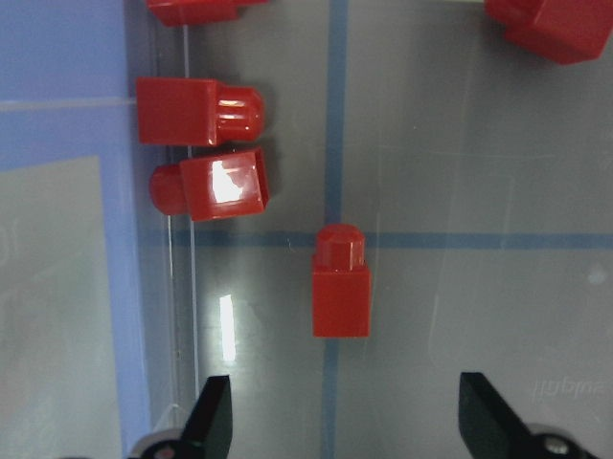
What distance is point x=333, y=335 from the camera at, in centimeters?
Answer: 23.7 cm from the camera.
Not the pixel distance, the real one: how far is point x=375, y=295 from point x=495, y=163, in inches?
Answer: Somewhere around 4.1 in.
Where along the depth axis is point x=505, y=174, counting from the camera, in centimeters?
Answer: That's 25.8 cm.
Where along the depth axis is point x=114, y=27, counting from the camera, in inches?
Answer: Close to 7.7 in.
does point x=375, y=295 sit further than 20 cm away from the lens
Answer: Yes
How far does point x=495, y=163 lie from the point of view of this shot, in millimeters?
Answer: Point x=495, y=163 sits about 256 mm away.
